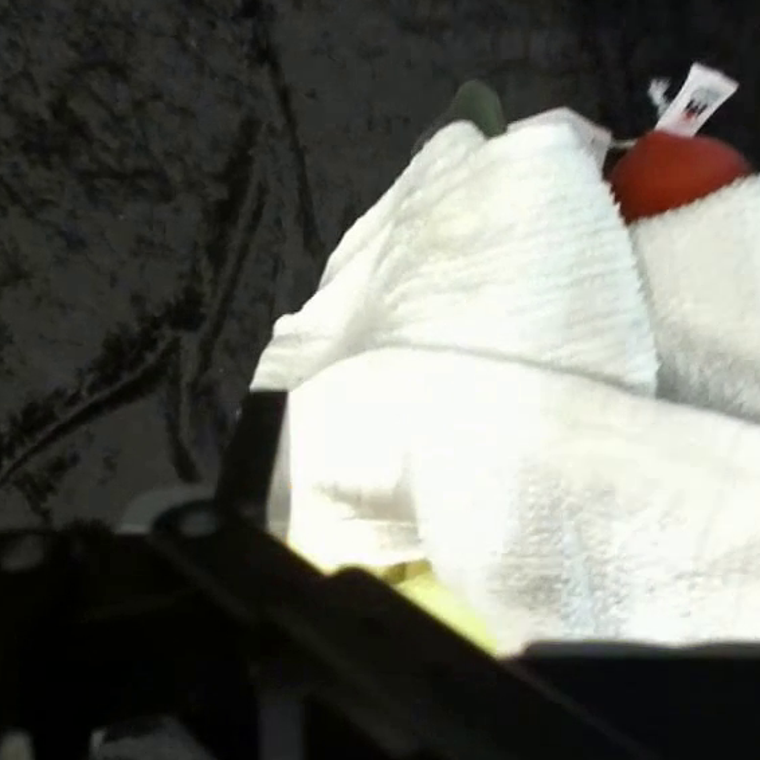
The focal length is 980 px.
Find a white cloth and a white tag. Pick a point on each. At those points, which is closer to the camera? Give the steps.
White cloth: at (561, 373), depth: about 29.7 cm
White tag: at (705, 91), depth: about 36.1 cm
Comparison: 29.7 < 36.1
Closer: white cloth
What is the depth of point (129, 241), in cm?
43.5
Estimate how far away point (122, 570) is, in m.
0.114
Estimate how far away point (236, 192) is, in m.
0.423
